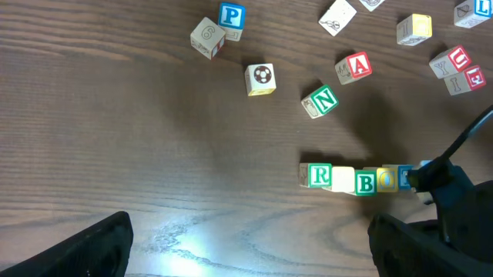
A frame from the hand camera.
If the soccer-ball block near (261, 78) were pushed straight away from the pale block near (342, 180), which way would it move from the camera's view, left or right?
left
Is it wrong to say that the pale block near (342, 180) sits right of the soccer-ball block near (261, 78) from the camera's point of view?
no
